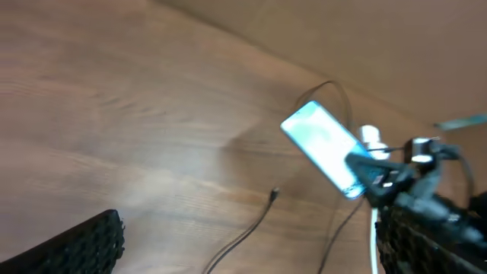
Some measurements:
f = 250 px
Input: How far do I shift left or right to line up with the phone (millimeters)?
Output: 116 mm to the right
Input: What's the distance to the phone from the camera position (millimeters)?
Output: 387 mm
